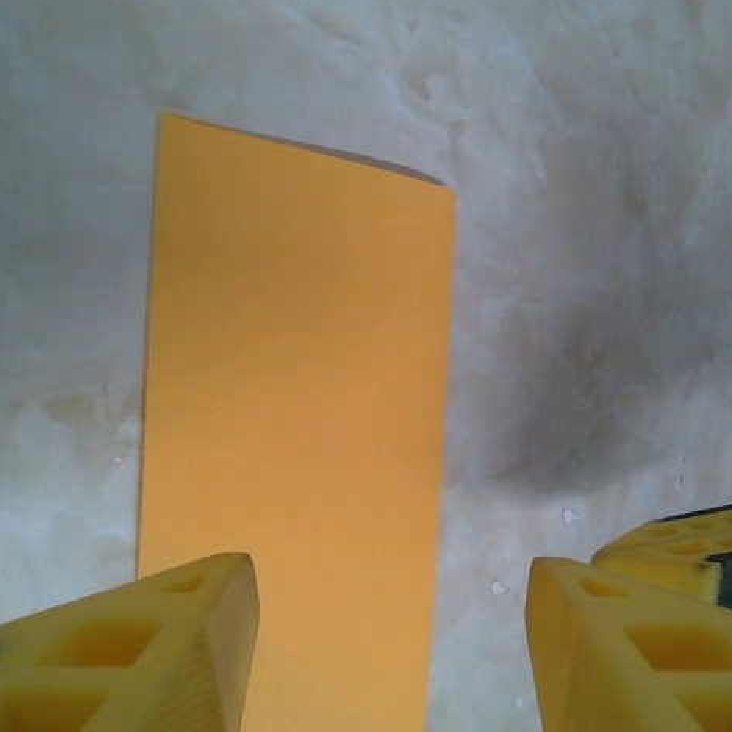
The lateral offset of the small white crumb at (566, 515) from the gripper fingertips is 7.7 centimeters right.
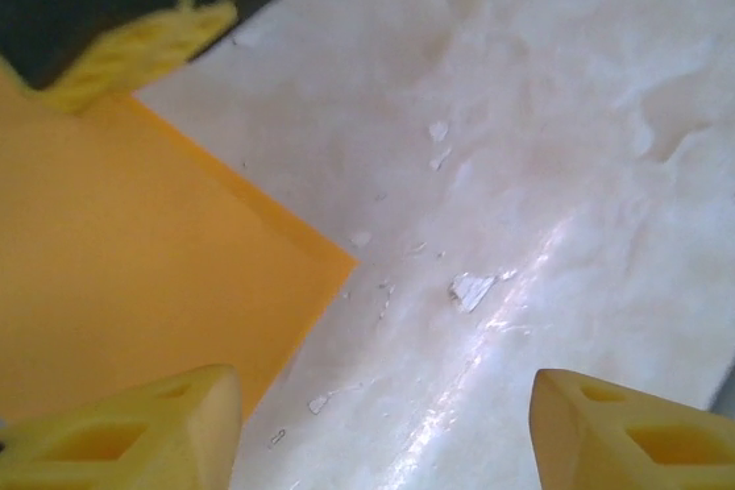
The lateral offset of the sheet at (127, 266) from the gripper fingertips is 8.1 centimeters left.
